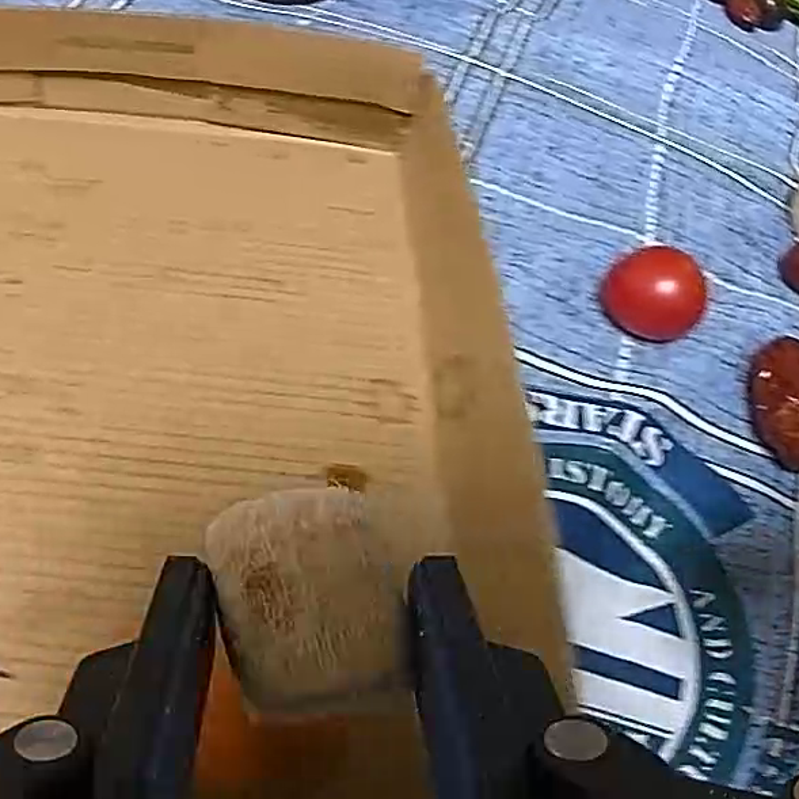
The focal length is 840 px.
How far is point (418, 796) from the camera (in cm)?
15.3
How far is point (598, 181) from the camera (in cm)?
29.8
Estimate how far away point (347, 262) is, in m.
0.247
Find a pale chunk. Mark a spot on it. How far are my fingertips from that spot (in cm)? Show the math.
Where the fingertips would meet: at (307, 583), depth ≈ 13.1 cm
Pale chunk: at (303, 597), depth ≈ 10.5 cm
Forward = object depth − fingertip depth = 10.5 − 13.1 = -2.6 cm
Right of the fingertips ≈ 0.0 cm
Down from the fingertips ≈ -0.5 cm
Straight-line distance = √(forward² + right² + down²) = √((-2.6)² + 0.0² + (-0.5)²) = 2.6 cm
